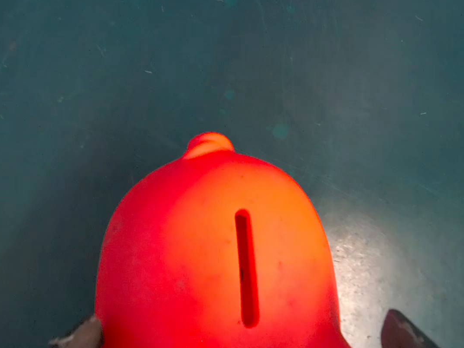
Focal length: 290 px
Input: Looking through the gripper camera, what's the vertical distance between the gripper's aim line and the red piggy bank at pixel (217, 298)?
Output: 1.1 cm up
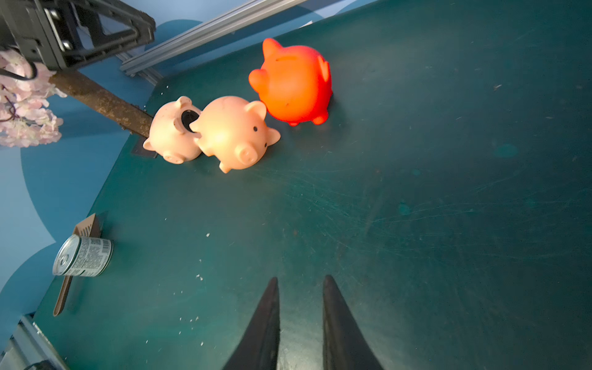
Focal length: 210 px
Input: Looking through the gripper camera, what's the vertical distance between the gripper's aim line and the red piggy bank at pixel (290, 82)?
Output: 6.4 cm up
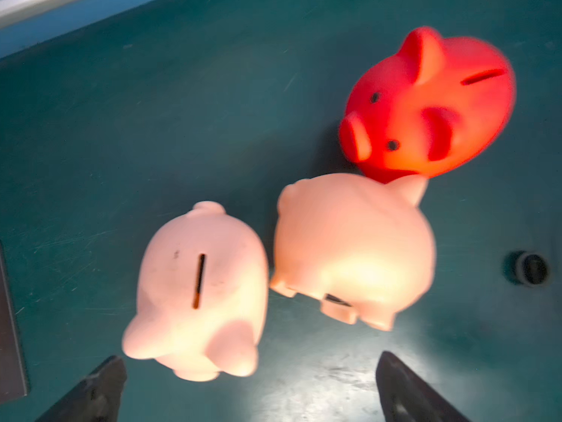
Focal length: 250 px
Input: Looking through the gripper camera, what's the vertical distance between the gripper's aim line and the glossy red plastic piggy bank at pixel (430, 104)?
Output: 6.9 cm up
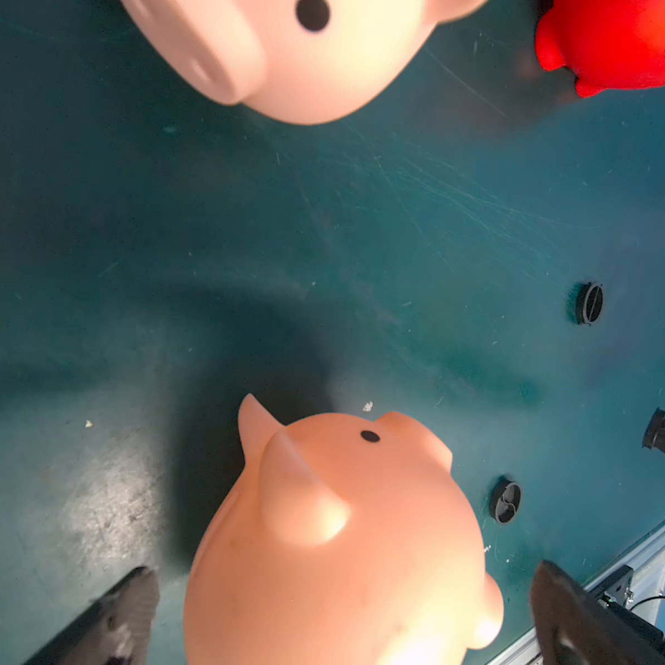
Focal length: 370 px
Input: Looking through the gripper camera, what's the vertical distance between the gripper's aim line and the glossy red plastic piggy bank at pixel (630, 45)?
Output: 13.0 cm up
